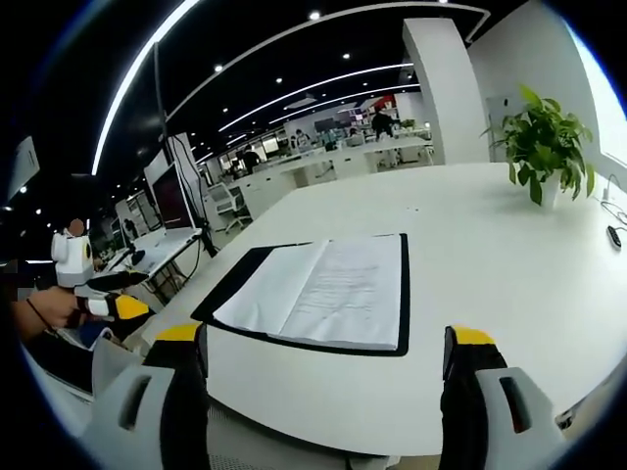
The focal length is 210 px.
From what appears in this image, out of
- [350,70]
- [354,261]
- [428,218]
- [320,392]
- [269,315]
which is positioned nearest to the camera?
[320,392]

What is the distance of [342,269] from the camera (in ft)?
1.357

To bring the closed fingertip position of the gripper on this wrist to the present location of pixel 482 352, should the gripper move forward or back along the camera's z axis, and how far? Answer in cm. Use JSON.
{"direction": "back", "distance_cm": 6.7}

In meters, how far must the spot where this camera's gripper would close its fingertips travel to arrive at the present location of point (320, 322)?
0.196

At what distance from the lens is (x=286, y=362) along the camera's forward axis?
10.52 inches

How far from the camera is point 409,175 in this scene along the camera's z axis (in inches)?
35.78

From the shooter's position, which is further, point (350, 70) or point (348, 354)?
point (350, 70)

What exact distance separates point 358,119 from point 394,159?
4.570ft

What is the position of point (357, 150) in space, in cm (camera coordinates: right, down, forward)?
(48.2, -122.0, 263.0)

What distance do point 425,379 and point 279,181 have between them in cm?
278.2

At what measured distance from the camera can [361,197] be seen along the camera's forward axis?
807 mm

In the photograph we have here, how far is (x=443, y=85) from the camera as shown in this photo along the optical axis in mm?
1732

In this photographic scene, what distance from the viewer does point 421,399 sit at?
0.163 meters

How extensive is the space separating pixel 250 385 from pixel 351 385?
0.150 m

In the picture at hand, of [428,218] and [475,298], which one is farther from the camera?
[428,218]

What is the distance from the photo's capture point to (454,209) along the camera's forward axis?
515 millimetres

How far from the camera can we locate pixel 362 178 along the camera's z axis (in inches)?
42.24

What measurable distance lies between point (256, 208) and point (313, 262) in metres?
2.702

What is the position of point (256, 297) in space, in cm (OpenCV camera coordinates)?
(-14.4, 12.7, 42.4)

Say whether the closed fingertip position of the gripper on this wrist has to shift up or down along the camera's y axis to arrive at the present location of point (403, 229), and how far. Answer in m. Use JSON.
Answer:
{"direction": "up", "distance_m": 0.086}

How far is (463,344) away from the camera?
0.225 feet

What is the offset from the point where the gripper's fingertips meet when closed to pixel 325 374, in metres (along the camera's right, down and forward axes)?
(0.001, 0.122, 0.111)

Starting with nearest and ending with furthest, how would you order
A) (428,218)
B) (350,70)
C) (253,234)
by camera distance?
(428,218) → (253,234) → (350,70)

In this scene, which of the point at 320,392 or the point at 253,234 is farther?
the point at 253,234

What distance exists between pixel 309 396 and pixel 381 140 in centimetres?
341.2

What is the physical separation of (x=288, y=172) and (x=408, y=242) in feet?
8.938

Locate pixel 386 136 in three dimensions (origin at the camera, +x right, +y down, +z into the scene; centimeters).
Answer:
(102.5, -163.1, 289.0)
